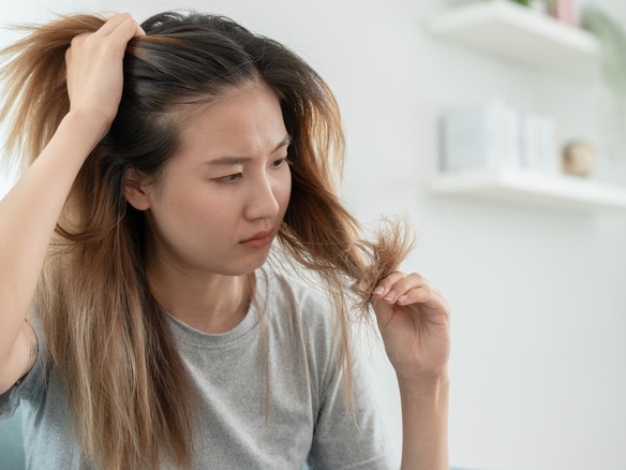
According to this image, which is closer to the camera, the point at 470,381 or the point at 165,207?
the point at 165,207

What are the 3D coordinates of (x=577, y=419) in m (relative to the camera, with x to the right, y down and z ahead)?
(0.89, 0.62, 2.90)

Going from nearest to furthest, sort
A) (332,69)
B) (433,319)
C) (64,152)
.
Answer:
1. (64,152)
2. (433,319)
3. (332,69)

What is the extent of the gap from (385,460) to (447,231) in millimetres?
1154

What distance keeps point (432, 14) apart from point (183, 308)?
1.47 metres

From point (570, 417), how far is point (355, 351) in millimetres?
1749

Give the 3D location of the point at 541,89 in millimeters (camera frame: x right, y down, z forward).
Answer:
(758, -481, 2854)

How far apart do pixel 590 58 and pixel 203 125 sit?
6.74 feet

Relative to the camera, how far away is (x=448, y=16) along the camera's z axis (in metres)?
2.37

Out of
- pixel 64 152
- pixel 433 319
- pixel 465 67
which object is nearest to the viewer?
pixel 64 152

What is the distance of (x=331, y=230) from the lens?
128cm

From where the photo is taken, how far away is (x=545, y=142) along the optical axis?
2.56 metres

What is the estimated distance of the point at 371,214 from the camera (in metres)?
2.21

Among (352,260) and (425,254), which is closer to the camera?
(352,260)

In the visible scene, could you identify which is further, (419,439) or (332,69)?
(332,69)

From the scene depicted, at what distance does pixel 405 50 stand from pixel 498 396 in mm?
1058

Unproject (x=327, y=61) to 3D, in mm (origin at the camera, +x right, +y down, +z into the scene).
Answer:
(35, -426, 2106)

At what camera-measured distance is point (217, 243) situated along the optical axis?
112cm

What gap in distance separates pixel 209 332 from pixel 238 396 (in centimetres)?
11

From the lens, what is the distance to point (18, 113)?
3.83 ft

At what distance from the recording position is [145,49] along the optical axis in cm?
110

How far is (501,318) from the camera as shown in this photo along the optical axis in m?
2.60

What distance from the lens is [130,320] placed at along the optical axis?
1183 millimetres
